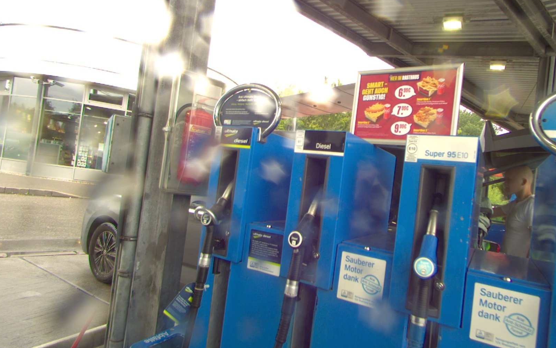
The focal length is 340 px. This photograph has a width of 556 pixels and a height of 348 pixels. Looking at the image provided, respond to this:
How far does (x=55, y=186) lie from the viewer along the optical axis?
36.6ft

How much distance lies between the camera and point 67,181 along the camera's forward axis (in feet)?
43.2

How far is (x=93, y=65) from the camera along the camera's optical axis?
13.2m

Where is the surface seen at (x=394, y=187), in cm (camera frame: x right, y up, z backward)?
(52, -6, -151)

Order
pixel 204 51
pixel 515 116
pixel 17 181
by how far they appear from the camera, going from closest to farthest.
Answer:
pixel 204 51, pixel 17 181, pixel 515 116

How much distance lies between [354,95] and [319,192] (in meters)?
0.68

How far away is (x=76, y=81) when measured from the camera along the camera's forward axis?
44.2 ft

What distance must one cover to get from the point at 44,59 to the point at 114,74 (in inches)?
95.9

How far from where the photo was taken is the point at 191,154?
1855 mm

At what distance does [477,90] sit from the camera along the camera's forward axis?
122cm

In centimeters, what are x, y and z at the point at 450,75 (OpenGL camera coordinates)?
(60, 33, -115)

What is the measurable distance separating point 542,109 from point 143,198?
798cm

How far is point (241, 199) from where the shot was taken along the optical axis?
2.86m

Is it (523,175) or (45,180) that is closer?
(523,175)

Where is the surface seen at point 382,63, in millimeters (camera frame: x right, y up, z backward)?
(424, 428, -1359)

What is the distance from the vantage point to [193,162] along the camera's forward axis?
5.81 ft

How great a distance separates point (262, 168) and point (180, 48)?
1.14 meters

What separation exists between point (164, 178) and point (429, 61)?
1.51 meters

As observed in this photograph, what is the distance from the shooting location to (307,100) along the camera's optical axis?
13914mm

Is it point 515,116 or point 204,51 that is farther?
point 515,116

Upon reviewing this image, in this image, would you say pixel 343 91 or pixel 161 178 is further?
pixel 161 178

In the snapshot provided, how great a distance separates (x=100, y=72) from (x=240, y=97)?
13873 millimetres

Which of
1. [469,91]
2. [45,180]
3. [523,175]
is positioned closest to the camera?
[469,91]
